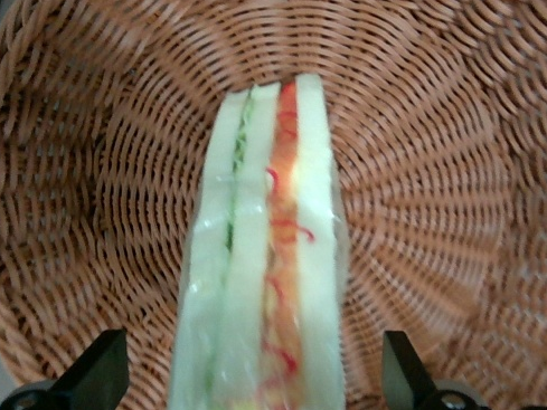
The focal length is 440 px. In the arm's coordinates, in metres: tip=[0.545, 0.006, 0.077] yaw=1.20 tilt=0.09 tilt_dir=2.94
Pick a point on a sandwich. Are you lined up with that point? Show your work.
Sandwich: pixel (266, 260)
Going straight down, the gripper lands at: (258, 336)
Error right in the picture ≈ 0.005 m
Error up in the picture ≈ 0.034 m
Picture right, in the arm's axes = (cos(yaw), sin(yaw)) = (cos(1.20), sin(1.20)) = (0.362, 0.932)
Picture up, in the arm's axes = (-sin(yaw), cos(yaw)) = (-0.932, 0.362)
Move = error right × picture right + error up × picture up = 0.005 × (0.362, 0.932) + 0.034 × (-0.932, 0.362) = (-0.030, 0.017) m
New position = tip + move = (0.545, 0.006) + (-0.030, 0.017) = (0.515, 0.023) m
Length of the move = √((-0.030)² + 0.017²) = 0.034 m
Lined up (within 0.02 m)? 0.034 ≥ 0.02, so no
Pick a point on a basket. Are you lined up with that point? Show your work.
Basket: pixel (467, 148)
Going straight down, the gripper lands at: (258, 336)
Error right in the picture ≈ 0.101 m
Error up in the picture ≈ 0.072 m
Picture right, in the arm's axes = (cos(yaw), sin(yaw)) = (cos(1.20), sin(1.20)) = (0.362, 0.932)
Picture up, in the arm's axes = (-sin(yaw), cos(yaw)) = (-0.932, 0.362)
Move = error right × picture right + error up × picture up = 0.101 × (0.362, 0.932) + 0.072 × (-0.932, 0.362) = (-0.031, 0.120) m
New position = tip + move = (0.545, 0.006) + (-0.031, 0.120) = (0.514, 0.126) m
Length of the move = √((-0.031)² + 0.120²) = 0.124 m
Lined up (within 0.02 m)? 0.124 ≥ 0.02, so no
